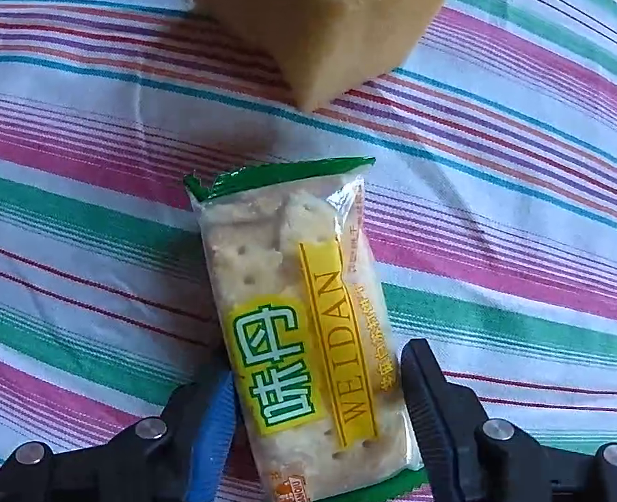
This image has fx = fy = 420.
Input: The spot at (469,272) or the spot at (355,28), farther from camera?
Output: spot at (469,272)
Input: The spot at (308,309) or the spot at (393,299), farther from camera?
Output: spot at (393,299)
Input: The spot at (183,244) or the spot at (293,490), farther from camera?
Output: spot at (183,244)
Input: Depth reading at the spot at (359,222)? (Unit: centimetres) Digits only.
Output: 11.6
